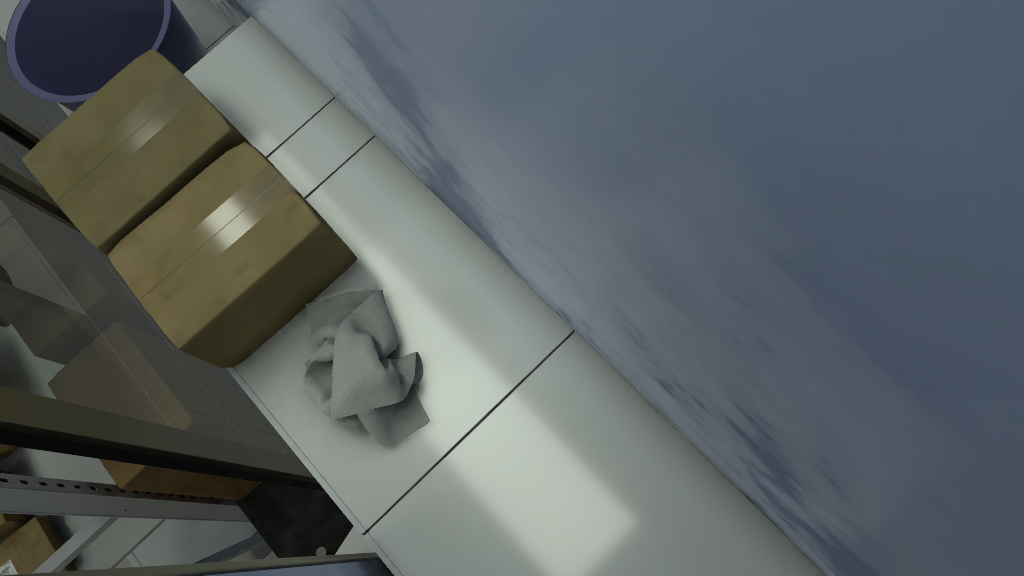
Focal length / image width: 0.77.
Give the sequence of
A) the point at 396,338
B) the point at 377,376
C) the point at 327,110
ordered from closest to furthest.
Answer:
1. the point at 377,376
2. the point at 396,338
3. the point at 327,110

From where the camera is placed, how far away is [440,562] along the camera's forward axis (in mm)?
834

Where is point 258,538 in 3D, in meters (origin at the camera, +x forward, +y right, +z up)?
(1.964, -0.626, -0.619)

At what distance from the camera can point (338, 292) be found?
942 mm

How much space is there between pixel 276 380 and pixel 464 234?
0.906 feet

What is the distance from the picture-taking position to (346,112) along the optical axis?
101.4 centimetres

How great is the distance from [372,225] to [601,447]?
1.242 feet

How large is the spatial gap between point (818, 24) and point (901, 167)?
4.4cm

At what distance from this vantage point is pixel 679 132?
286 millimetres

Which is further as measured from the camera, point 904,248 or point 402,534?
point 402,534

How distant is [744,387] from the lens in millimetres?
485

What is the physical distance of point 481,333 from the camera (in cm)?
90.2

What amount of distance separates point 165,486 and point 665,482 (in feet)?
2.912

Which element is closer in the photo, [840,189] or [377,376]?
[840,189]

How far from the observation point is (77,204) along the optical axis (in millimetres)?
876

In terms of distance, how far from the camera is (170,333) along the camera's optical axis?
0.825m

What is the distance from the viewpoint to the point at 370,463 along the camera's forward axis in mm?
876

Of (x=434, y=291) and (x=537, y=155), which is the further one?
(x=434, y=291)

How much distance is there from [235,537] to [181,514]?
1.754ft

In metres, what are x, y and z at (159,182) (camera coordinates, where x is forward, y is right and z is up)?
(0.869, -0.385, 0.115)

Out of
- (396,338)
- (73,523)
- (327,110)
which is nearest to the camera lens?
(396,338)

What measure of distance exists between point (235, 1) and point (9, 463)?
1141 millimetres

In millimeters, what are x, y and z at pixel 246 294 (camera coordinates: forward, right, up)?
(833, -278, -7)
